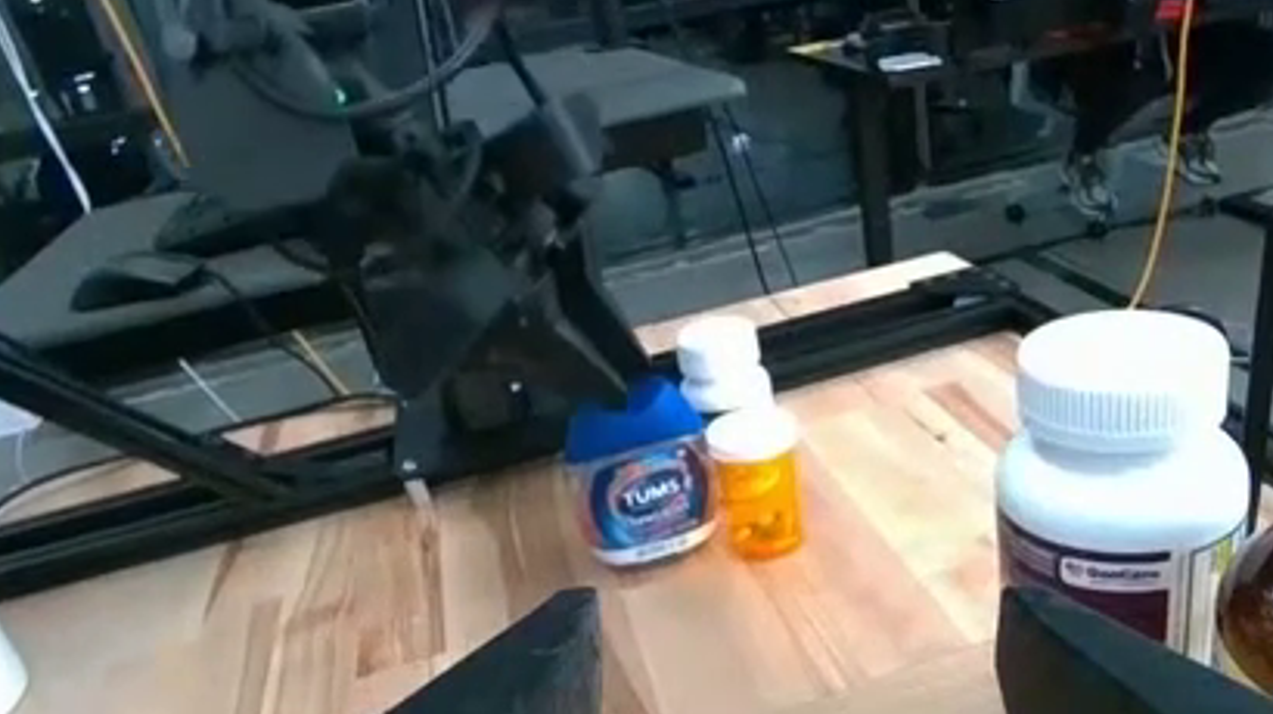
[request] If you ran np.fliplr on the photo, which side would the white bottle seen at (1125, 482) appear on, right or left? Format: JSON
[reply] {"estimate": "left"}
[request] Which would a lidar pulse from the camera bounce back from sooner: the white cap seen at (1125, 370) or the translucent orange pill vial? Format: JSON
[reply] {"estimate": "the white cap"}
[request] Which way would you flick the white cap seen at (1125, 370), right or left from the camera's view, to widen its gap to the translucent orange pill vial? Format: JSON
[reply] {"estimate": "right"}
